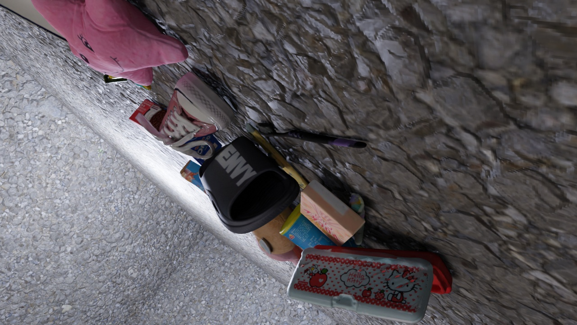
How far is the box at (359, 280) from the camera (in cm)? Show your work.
Edges: (290, 279), (450, 289)
Physical span parallel to the image plane ≈ 21.9 cm
Span in pixels = √((450 − 290)² + (289 − 279)²) = 160 px
Focal length ≈ 410 px
Depth = focal length × physical span / span in pixels = 410 × 21.9 / 160 = 56.1 cm
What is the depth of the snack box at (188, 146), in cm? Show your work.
Edges: (137, 108), (214, 153)
Physical span parallel to the image plane ≈ 16.9 cm
Span in pixels = √((214 − 137)² + (153 − 108)²) = 89 px
Depth = focal length × physical span / span in pixels = 410 × 16.9 / 89 = 77.9 cm
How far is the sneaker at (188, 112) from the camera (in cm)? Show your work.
Edges: (145, 99), (212, 155)
Physical span parallel to the image plane ≈ 12.7 cm
Span in pixels = √((212 − 145)² + (155 − 99)²) = 87 px
Depth = focal length × physical span / span in pixels = 410 × 12.7 / 87 = 59.9 cm
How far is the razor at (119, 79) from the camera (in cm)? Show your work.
Edges: (103, 78), (151, 87)
Physical span parallel to the image plane ≈ 8.8 cm
Span in pixels = √((151 − 103)² + (87 − 78)²) = 49 px
Depth = focal length × physical span / span in pixels = 410 × 8.8 / 49 = 73.6 cm
